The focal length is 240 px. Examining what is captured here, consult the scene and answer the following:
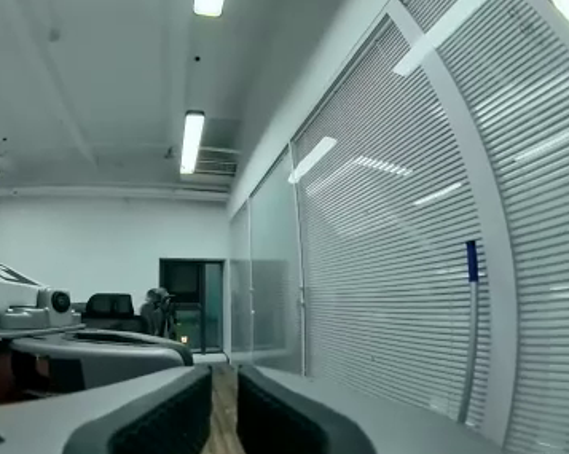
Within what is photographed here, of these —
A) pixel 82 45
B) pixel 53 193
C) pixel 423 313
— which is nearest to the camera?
pixel 423 313

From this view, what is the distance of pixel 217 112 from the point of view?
3388 mm

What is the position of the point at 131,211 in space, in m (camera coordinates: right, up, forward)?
(-2.737, 0.340, 3.775)

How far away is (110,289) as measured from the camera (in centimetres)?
332.1

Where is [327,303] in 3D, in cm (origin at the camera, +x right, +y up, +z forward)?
(28.5, -48.1, 151.7)

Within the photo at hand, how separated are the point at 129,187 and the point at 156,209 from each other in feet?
2.129

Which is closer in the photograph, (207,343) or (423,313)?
(423,313)

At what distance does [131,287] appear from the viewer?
11.505 ft

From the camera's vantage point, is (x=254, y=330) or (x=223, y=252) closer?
(x=254, y=330)

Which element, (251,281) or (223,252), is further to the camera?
(223,252)

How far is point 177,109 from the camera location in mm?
3038

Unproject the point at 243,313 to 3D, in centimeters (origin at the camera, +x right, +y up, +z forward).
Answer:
(-55.3, -121.5, 321.8)

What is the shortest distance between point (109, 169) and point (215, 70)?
265.3 cm

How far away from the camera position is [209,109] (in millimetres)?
3270

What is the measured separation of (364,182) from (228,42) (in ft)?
7.784

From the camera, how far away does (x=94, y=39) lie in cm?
169.9

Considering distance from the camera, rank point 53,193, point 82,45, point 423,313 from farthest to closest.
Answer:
1. point 53,193
2. point 82,45
3. point 423,313

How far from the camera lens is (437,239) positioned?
0.901m

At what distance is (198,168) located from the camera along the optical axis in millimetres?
3910

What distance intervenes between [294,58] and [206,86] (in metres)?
1.455

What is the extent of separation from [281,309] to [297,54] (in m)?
2.272

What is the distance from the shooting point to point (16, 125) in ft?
6.677

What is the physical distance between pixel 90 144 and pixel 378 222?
4.275m
